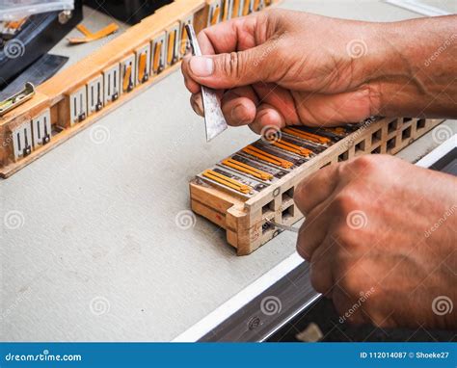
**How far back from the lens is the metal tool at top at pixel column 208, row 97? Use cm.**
81.2

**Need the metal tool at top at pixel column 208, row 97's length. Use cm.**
8.2

